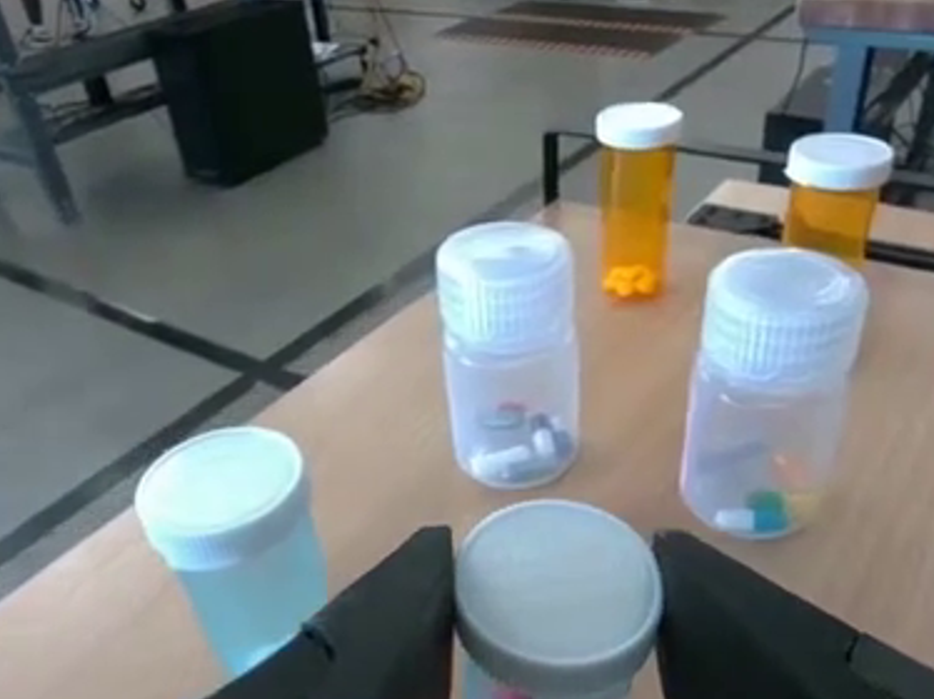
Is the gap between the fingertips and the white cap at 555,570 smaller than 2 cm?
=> yes
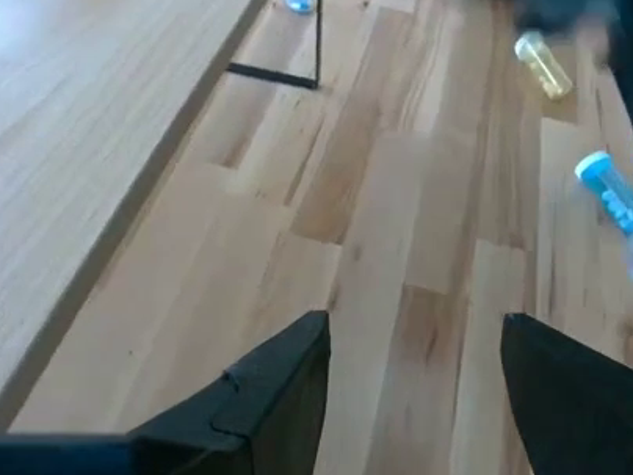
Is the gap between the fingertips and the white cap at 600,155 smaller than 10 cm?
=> no
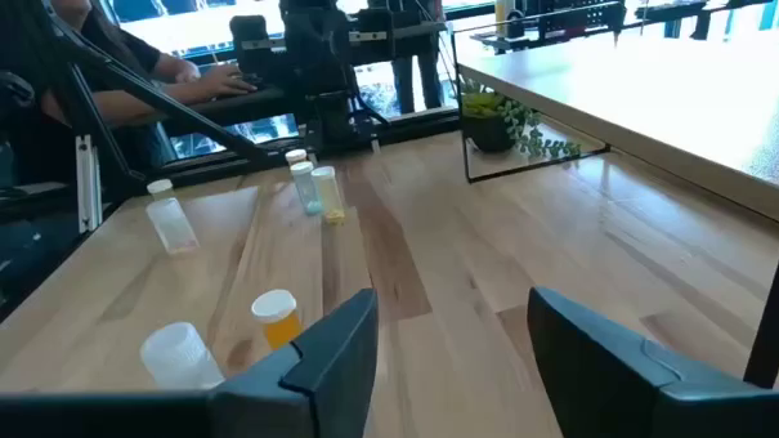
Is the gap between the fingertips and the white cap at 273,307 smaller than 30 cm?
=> yes
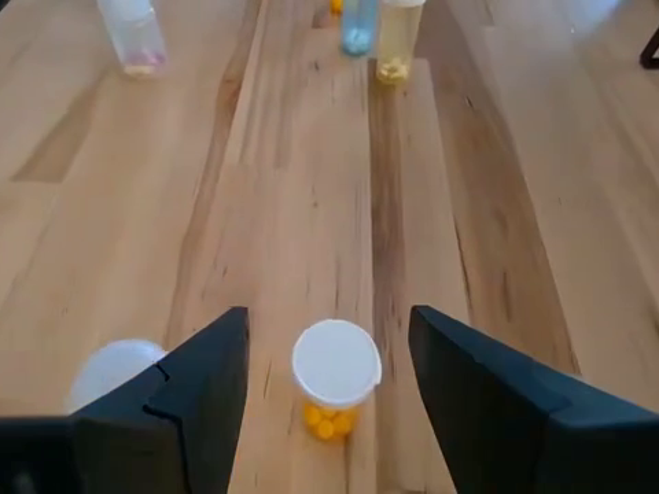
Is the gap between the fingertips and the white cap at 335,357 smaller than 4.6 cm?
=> yes
